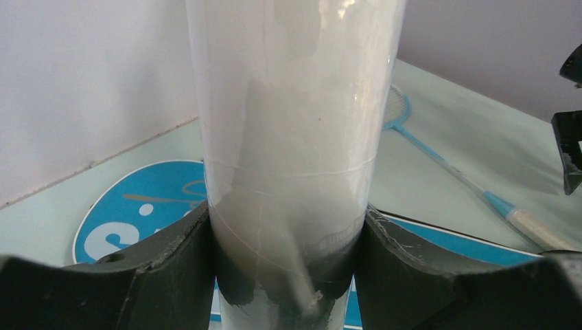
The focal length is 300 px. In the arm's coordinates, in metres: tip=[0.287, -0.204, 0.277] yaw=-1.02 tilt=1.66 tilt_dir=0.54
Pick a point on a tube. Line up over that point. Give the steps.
Tube: at (294, 58)
Where the gripper would land: below the picture
Error right in the picture: about 0.007 m
Error up in the picture: about -0.027 m (as if seen from straight overhead; perspective puts the point's pixel above the landing spot)
Picture right, in the arm's axes = (cos(yaw), sin(yaw)) = (cos(-1.02), sin(-1.02)) = (0.523, -0.852)
Picture up, in the arm's axes = (-sin(yaw), cos(yaw)) = (0.852, 0.523)
Move = error right * picture right + error up * picture up = 0.007 * (0.523, -0.852) + (-0.027) * (0.852, 0.523) = (-0.019, -0.020) m
New position = tip + move = (0.287, -0.204) + (-0.019, -0.020) = (0.268, -0.224) m
Length of the move = sqrt((-0.019)^2 + (-0.020)^2) = 0.028 m
Lined up before moving (within 0.02 m)? 0.028 >= 0.02, so no
